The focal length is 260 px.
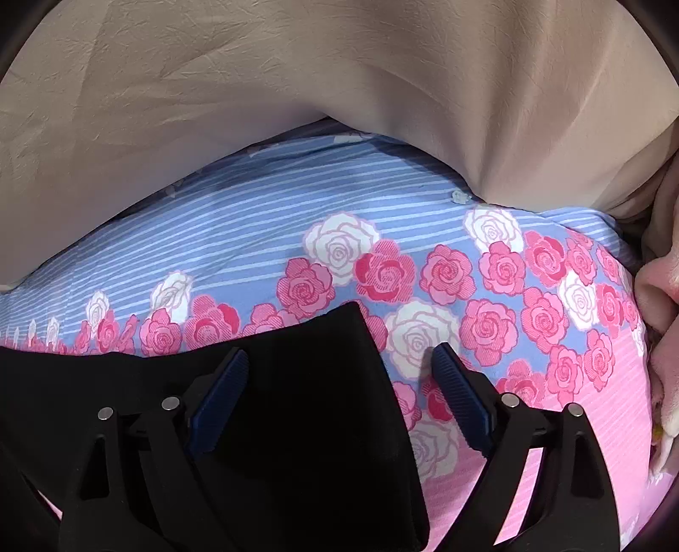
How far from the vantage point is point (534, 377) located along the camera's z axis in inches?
3.83

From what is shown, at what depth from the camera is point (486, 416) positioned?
0.202 feet

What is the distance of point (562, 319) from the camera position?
0.105m

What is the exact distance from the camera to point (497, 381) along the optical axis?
0.101 m

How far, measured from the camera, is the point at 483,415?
6.2cm

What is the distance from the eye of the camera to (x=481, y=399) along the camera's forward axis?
0.068 m

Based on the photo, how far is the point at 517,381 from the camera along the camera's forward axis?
9.9 cm
